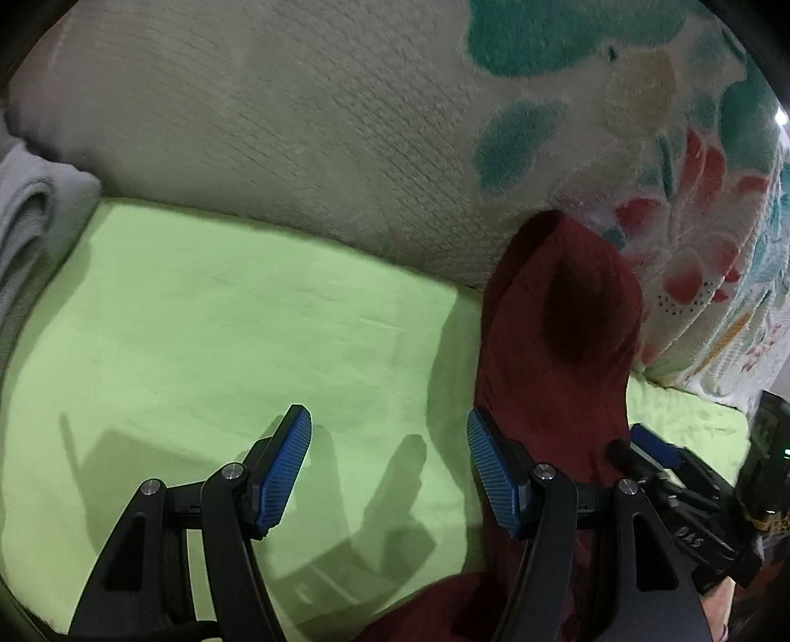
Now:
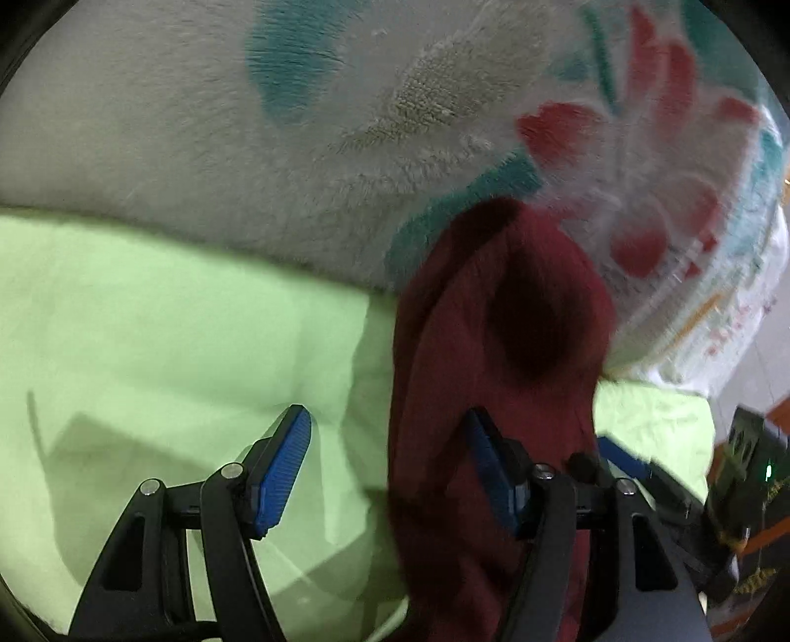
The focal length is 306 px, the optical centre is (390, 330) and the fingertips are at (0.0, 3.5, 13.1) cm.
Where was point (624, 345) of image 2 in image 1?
[671, 356]
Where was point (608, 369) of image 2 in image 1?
[658, 375]
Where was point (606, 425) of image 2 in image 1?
[658, 422]
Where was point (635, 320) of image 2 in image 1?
[679, 335]
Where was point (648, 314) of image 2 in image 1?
[686, 329]
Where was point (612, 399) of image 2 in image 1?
[662, 402]
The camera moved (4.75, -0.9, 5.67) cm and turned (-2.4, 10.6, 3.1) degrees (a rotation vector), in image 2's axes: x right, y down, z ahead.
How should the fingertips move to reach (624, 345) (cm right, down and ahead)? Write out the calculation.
In image 1: (671, 356)
Lens distortion: too large to triangulate
Depth ~ 17.2 cm
Right of the camera ~ 16.8 cm
Down from the camera ~ 1.1 cm
Offset = (right, down, depth) - fingertips = (16.8, 1.1, 17.2) - (0.0, 3.5, 13.1) = (16.8, -2.4, 4.1) cm
Is that point where the fingertips would close? no
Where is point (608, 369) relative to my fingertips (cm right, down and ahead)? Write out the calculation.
In image 1: (658, 375)
Lens distortion: too large to triangulate
Depth ~ 20.1 cm
Right of the camera ~ 17.7 cm
Down from the camera ~ 3.1 cm
Offset = (right, down, depth) - fingertips = (17.7, 3.1, 20.1) - (0.0, 3.5, 13.1) = (17.7, -0.4, 7.0) cm
Is that point where the fingertips would close? no
